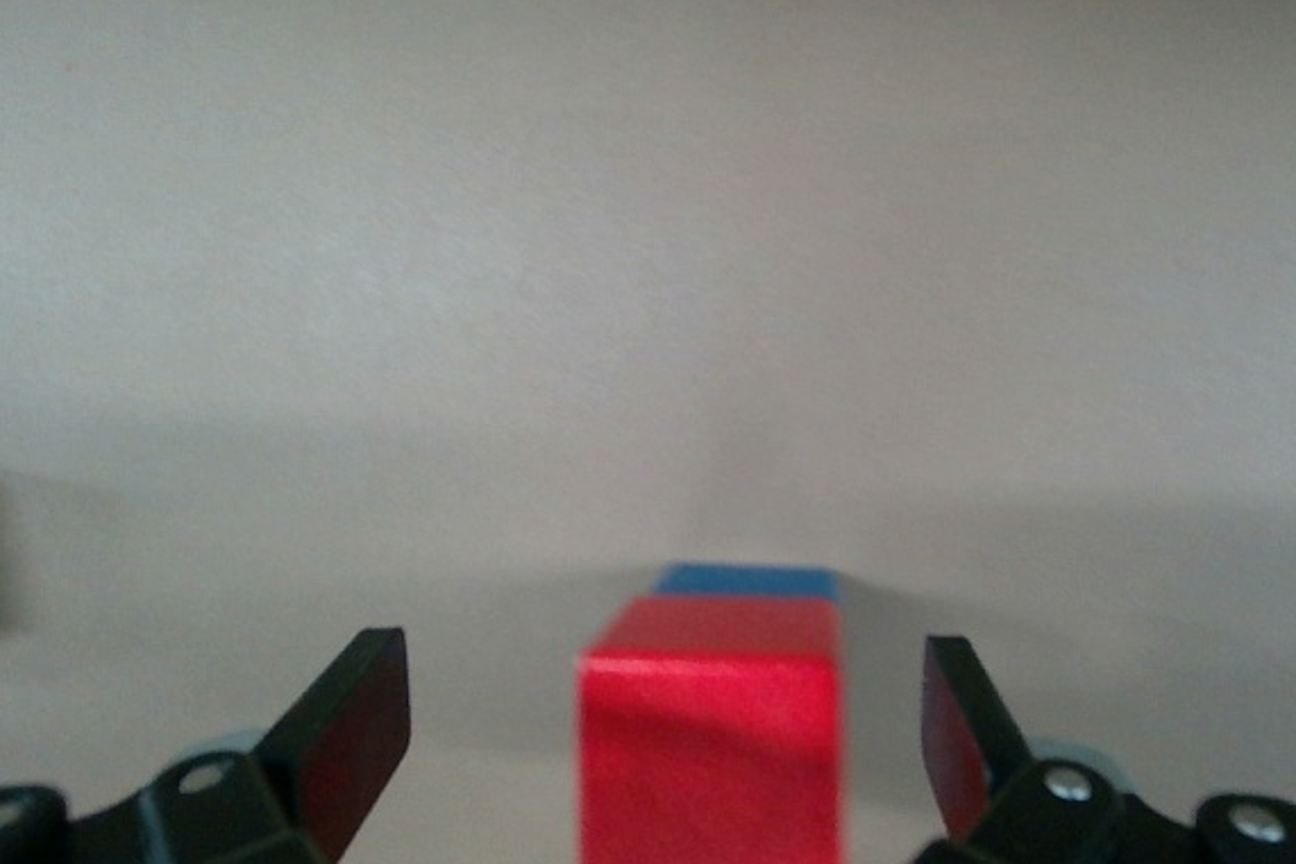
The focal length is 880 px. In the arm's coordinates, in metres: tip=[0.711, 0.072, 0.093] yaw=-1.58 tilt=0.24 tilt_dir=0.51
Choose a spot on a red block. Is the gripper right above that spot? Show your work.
Red block: at (709, 695)
Where the gripper would land: (686, 639)
Error right in the picture ≈ 0.006 m
Error up in the picture ≈ -0.009 m
Picture right, in the arm's axes = (cos(yaw), sin(yaw)) = (cos(-1.58), sin(-1.58)) = (-0.009, -1.000)
Picture up, in the arm's axes = (-sin(yaw), cos(yaw)) = (1.000, -0.009)
Move = error right · picture right + error up · picture up = 0.006 · (-0.009, -1.000) + (-0.009) · (1.000, -0.009) = (-0.009, -0.006) m
New position = tip + move = (0.711, 0.072) + (-0.009, -0.006) = (0.702, 0.066) m
Distance to move = √((-0.009)² + (-0.006)²) = 0.011 m
Lined up (within 0.02 m)? 0.011 < 0.02, so yes
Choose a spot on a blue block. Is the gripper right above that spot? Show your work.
Blue block: at (754, 581)
Where the gripper would land: (686, 639)
Error right in the picture ≈ 0.008 m
Error up in the picture ≈ -0.001 m
Picture right, in the arm's axes = (cos(yaw), sin(yaw)) = (cos(-1.58), sin(-1.58)) = (-0.009, -1.000)
Picture up, in the arm's axes = (-sin(yaw), cos(yaw)) = (1.000, -0.009)
Move = error right · picture right + error up · picture up = 0.008 · (-0.009, -1.000) + (-0.001) · (1.000, -0.009) = (-0.001, -0.008) m
New position = tip + move = (0.711, 0.072) + (-0.001, -0.008) = (0.710, 0.064) m
Distance to move = √((-0.001)² + (-0.008)²) = 0.008 m
Lined up (within 0.02 m)? 0.008 < 0.02, so yes
